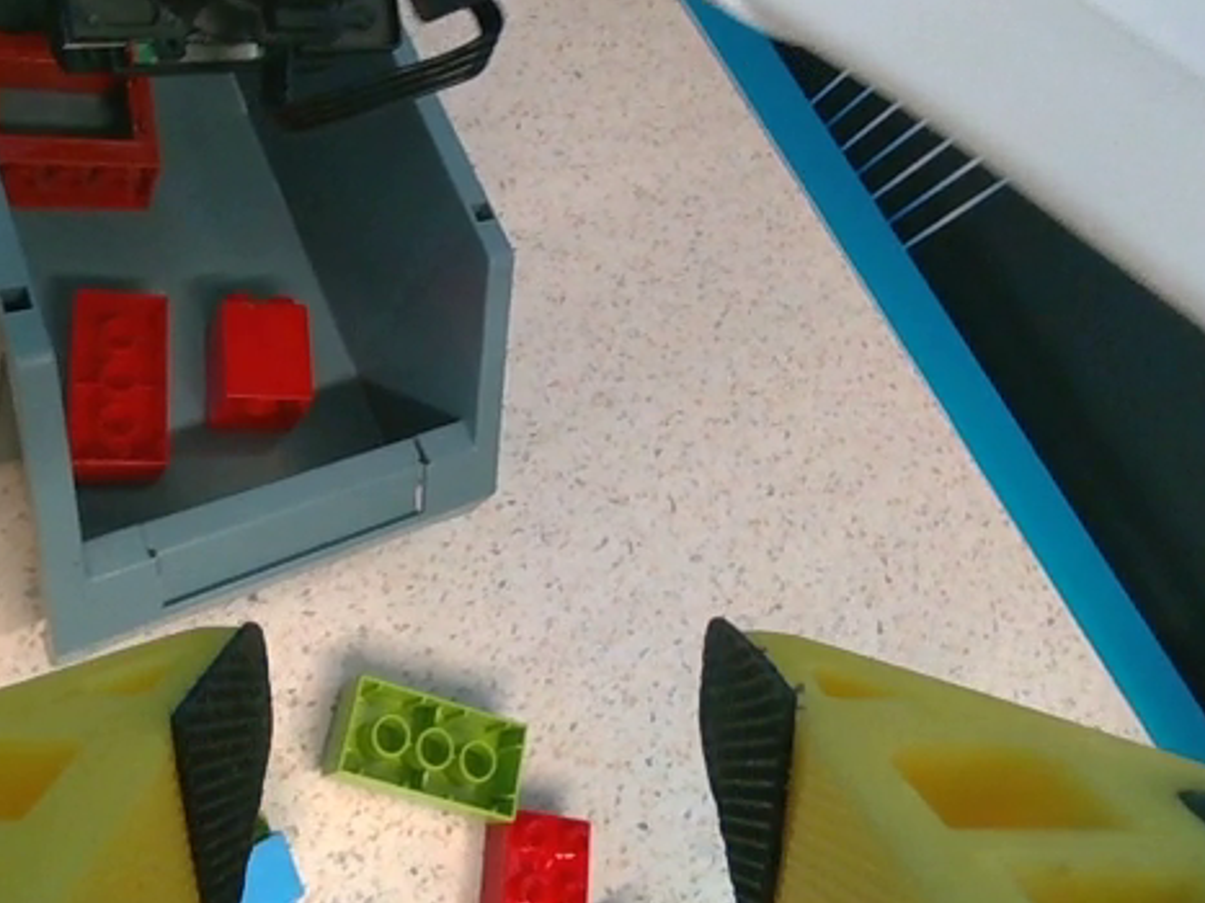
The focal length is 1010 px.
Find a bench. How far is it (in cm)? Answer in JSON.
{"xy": [734, 470], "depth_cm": 47.1}
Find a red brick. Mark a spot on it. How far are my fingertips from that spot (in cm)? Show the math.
Where the fingertips would meet: pixel (488, 682), depth ≈ 9.3 cm
Red brick: pixel (532, 883), depth ≈ 32.7 cm
Ahead = object depth - fingertip depth = 32.7 - 9.3 = 23.4 cm
Right of the fingertips ≈ 1.8 cm
Down from the fingertips ≈ 15.3 cm
Straight-line distance = sqrt(ahead^2 + right^2 + down^2) = sqrt(23.4^2 + 1.8^2 + 15.3^2) = 28.0 cm
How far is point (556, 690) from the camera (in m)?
0.384
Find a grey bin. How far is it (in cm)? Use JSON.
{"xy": [473, 316], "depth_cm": 32.9}
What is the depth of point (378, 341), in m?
0.386
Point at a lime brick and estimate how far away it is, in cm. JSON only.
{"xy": [424, 746], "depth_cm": 33.7}
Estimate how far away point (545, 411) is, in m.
0.441
